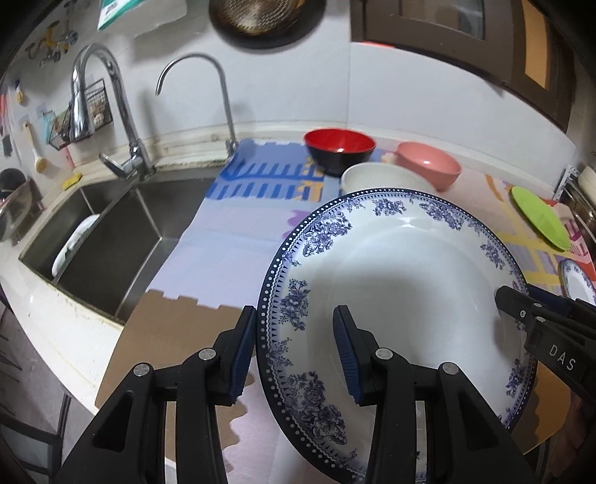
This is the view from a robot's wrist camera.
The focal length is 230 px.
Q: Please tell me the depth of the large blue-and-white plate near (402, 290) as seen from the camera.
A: Roughly 13.6 cm
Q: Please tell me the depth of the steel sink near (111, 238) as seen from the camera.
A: Roughly 40.5 cm
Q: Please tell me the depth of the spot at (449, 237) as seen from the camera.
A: Roughly 15.3 cm
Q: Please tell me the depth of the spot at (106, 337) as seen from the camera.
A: Roughly 18.3 cm
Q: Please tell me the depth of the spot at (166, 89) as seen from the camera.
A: Roughly 37.8 cm
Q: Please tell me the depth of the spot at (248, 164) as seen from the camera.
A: Roughly 41.5 cm
